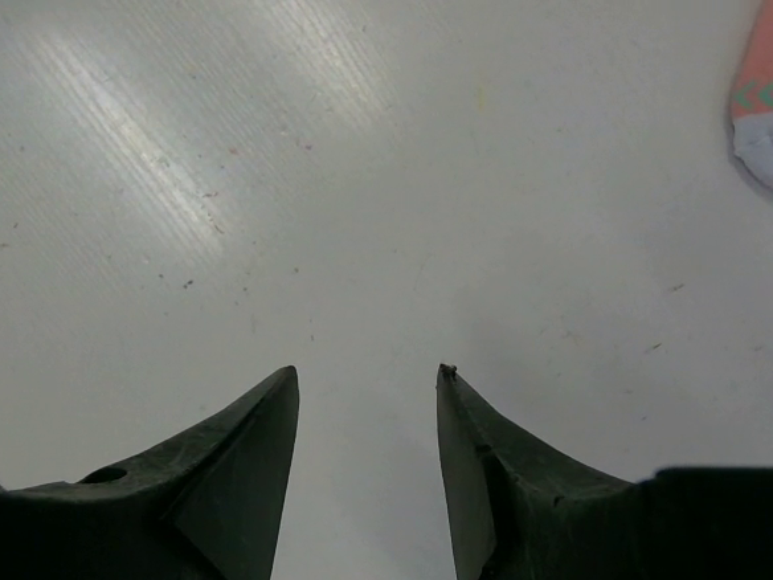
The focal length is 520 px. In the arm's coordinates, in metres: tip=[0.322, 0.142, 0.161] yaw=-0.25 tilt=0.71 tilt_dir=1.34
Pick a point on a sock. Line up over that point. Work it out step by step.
Sock: pixel (765, 86)
Spot straight below the gripper: (381, 303)
Error right in the picture ≈ 0.191 m
Error up in the picture ≈ 0.113 m
Picture right, in the arm's axes = (cos(yaw), sin(yaw)) = (cos(-0.25), sin(-0.25)) = (0.969, -0.247)
Picture up, in the arm's axes = (-sin(yaw), cos(yaw)) = (0.247, 0.969)
Move = error right × picture right + error up × picture up = 0.191 × (0.969, -0.247) + 0.113 × (0.247, 0.969) = (0.213, 0.062) m
Goal = tip + move = (0.322, 0.142) + (0.213, 0.062) = (0.535, 0.204) m
Distance to move = √(0.213² + 0.062²) = 0.222 m
Lined up to begin with (within 0.02 m)? 0.222 ≥ 0.02, so no
